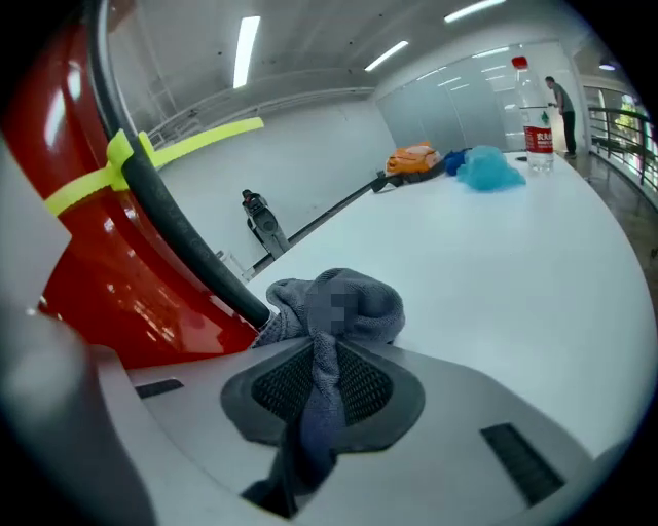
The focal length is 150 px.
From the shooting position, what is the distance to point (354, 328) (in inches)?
3.90

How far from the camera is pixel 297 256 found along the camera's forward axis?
0.39 metres

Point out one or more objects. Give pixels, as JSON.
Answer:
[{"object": "yellow tie", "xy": [124, 165]}, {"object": "black hose", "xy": [176, 227]}]

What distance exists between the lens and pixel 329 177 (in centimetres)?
354.1

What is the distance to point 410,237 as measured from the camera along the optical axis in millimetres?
219

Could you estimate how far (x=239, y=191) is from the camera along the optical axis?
9.065 feet

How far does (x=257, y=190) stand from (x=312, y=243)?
3210 millimetres

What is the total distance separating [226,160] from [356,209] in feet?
11.28

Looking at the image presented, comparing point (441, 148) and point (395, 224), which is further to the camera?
point (441, 148)

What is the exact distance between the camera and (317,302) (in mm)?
101

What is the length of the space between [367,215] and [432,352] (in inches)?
13.28

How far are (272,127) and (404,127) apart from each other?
353.6cm

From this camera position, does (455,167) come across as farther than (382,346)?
Yes

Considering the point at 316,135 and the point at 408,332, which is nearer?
the point at 408,332

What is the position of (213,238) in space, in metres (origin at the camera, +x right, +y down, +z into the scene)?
(-2.328, -0.443, 2.760)

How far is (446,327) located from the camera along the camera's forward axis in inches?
3.93

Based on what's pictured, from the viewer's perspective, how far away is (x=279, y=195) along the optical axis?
3.15m

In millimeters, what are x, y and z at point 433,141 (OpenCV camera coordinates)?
(2746, -3075, 2931)
